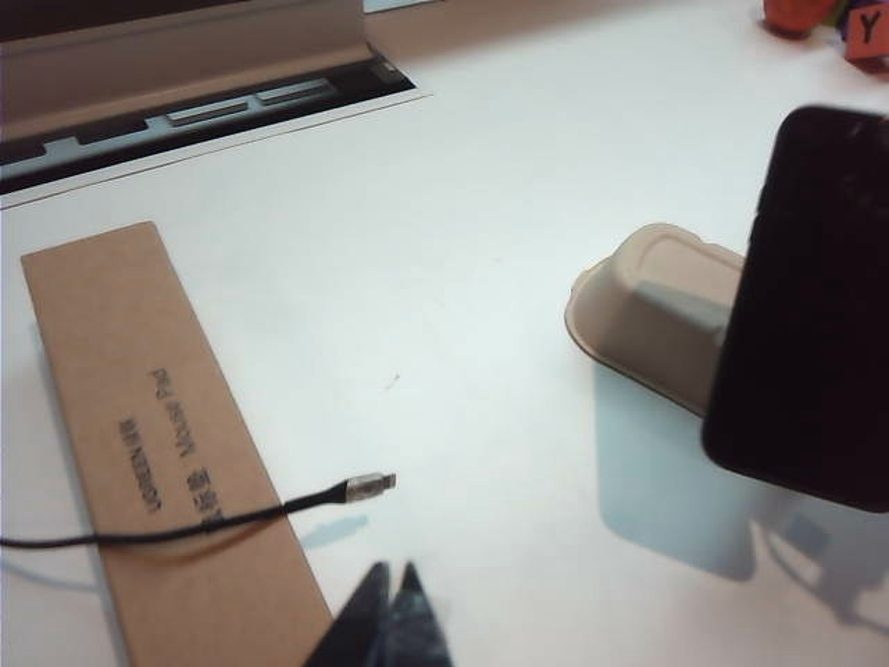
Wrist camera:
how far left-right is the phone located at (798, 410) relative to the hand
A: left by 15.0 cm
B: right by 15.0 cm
B
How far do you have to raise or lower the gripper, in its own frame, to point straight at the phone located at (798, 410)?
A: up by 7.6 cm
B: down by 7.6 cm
B
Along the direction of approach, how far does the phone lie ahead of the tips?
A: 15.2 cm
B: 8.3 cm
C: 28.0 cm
A
